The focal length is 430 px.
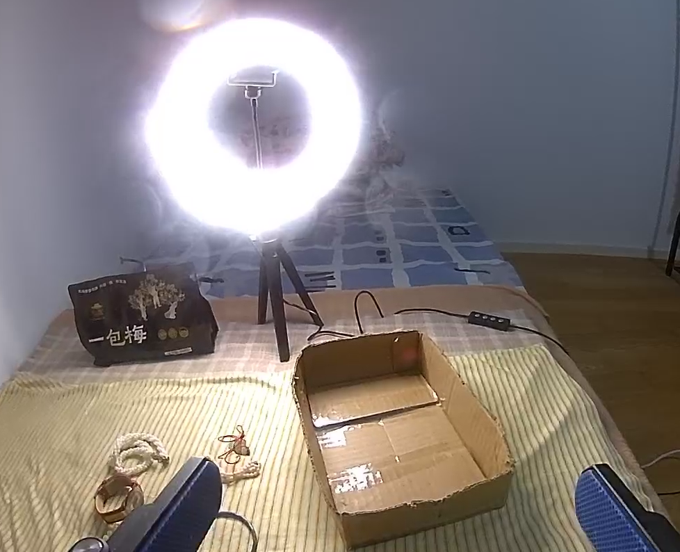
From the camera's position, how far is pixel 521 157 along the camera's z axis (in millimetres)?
1772

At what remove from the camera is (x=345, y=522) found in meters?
0.301

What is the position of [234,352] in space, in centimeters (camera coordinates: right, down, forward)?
(-17.0, 11.9, 66.4)

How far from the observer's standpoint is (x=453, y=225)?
4.271 ft

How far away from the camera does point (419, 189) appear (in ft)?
5.838

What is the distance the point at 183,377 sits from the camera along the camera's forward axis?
0.608 metres

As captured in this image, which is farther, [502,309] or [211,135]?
[502,309]

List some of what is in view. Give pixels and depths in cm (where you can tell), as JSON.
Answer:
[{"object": "empty open cardboard box", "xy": [402, 436], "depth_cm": 45.5}, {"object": "bangle", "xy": [235, 544]}]

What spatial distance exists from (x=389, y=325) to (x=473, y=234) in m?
0.628

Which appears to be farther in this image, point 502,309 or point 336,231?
point 336,231

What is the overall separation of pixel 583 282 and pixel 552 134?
2.280 ft

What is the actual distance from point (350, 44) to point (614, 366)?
1.561m

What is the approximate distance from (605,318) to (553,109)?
97.9cm

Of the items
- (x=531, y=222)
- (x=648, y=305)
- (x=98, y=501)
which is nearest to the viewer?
(x=98, y=501)

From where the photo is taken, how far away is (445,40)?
1585 mm

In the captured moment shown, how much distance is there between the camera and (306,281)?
0.939m

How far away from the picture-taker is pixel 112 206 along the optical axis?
1054 millimetres

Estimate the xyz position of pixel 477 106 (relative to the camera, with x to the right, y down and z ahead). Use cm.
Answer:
(56.7, -75.2, 169.4)
